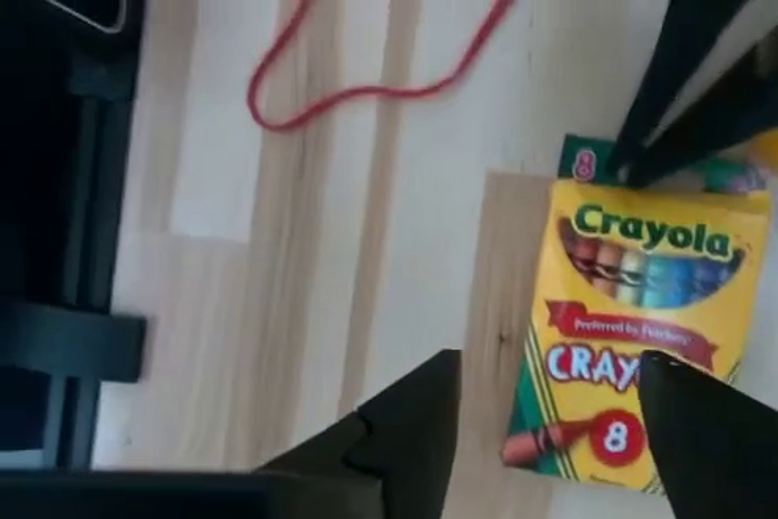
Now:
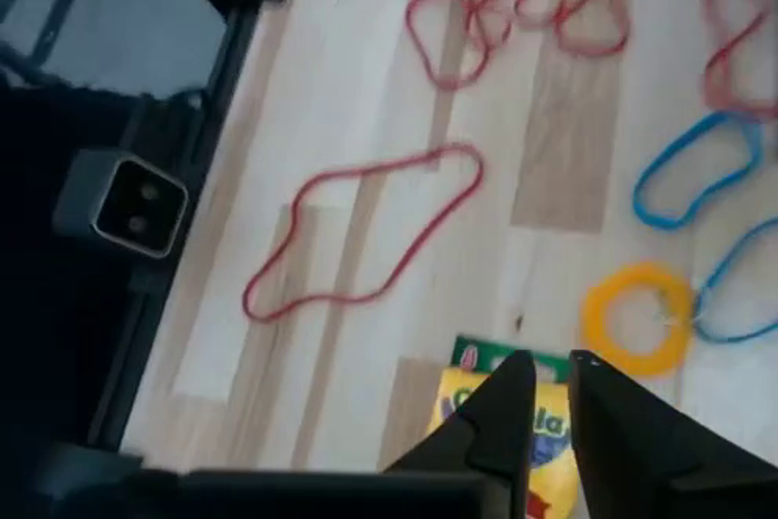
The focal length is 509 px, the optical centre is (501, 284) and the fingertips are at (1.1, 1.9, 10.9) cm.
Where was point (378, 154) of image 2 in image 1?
out of view
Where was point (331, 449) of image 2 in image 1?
[405, 297]
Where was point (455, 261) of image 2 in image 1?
[558, 29]
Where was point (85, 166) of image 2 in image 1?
out of view
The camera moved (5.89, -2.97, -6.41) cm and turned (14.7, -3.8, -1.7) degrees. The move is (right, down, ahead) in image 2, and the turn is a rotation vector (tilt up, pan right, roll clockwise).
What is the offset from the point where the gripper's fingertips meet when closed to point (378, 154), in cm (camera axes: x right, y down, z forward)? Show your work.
In image 1: out of view, so can't triangulate
Depth by eye ≈ 28.5 cm
Right of the camera = (x - centre x) × depth / focal length = (378 - 501) × 28.5 / 509 = -6.9 cm
Down from the camera = (y - centre y) × depth / focal length = (154 - 284) × 28.5 / 509 = -7.3 cm
Offset = (right, down, depth) - fingertips = (-6.9, -7.3, 28.5) - (1.1, 1.9, 10.9) = (-8.0, -9.2, 17.6) cm
Between the fingers? no
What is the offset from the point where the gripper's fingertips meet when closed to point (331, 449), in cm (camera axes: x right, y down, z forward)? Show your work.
In image 1: (405, 297)
Lens distortion: small
Without the rotation = (405, 297) rotated by (-14.7, 3.8, 1.7) degrees = (434, 428)
Parallax in x = 434 - 331 = 103 px
Pixels from centre = 434 - 501 = -67 px
Depth = (focal length × move right - pixels from centre × move ahead) / parallax = (509 × 5.89 - (-67) × (-6.41)) / 103 = (2998.01 - 429.47) / 103 = 2568.54 / 103 = 24.9 cm
Right of the camera = (x - centre x) × depth / focal length = (331 - 501) × 24.9 / 509 = -8.3 cm
Down from the camera = (y - centre y) × depth / focal length = (449 - 284) × 24.9 / 509 = 8.1 cm
Offset = (right, down, depth) - fingertips = (-8.3, 8.1, 24.9) - (1.1, 1.9, 10.9) = (-9.4, 6.2, 14.0) cm
Between the fingers? no
